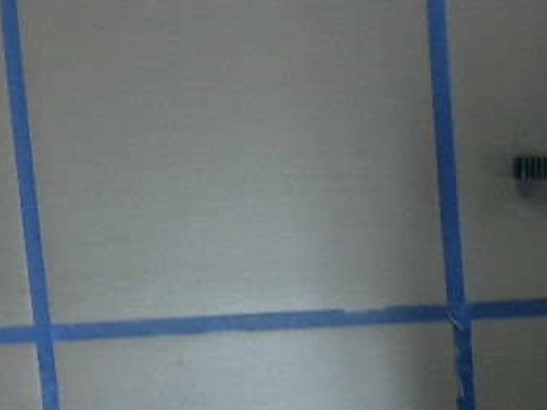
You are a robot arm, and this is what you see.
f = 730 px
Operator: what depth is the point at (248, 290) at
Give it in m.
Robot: From the viewpoint of this photo, the point at (248, 290) is 0.431m away.
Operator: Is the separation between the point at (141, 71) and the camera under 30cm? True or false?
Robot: false
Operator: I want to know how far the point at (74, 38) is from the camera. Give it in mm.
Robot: Relative to the camera, the point at (74, 38) sits at a depth of 434mm.
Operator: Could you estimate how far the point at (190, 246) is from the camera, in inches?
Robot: The range from the camera to the point at (190, 246) is 17.1in.
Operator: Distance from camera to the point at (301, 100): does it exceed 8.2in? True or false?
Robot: true
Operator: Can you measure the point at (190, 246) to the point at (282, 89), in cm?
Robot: The distance of the point at (190, 246) from the point at (282, 89) is about 10.6cm.
